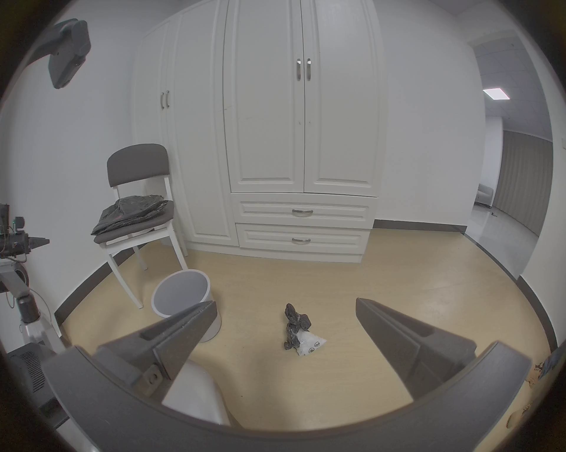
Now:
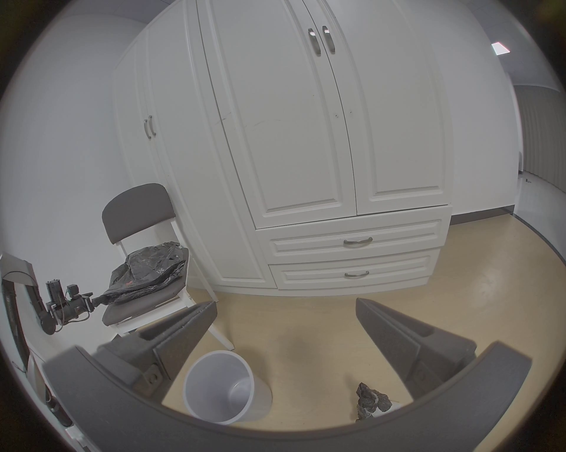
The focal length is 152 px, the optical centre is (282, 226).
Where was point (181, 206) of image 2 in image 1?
[176, 167]
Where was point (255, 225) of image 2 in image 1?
[231, 189]
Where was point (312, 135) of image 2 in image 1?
[281, 132]
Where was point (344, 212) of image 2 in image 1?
[294, 188]
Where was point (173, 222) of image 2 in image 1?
[166, 178]
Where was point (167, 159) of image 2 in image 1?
[174, 128]
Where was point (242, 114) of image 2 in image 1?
[238, 109]
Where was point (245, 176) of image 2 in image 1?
[231, 152]
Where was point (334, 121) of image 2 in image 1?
[297, 126]
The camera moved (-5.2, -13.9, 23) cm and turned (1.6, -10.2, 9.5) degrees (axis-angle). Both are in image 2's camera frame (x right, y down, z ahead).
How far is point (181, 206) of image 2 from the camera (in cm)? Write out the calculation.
In image 1: (176, 167)
Lens distortion: too large to triangulate
Depth by eye ≈ 67.2 cm
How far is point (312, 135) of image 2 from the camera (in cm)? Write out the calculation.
In image 1: (281, 132)
Lens distortion: too large to triangulate
Depth by eye ≈ 42.8 cm
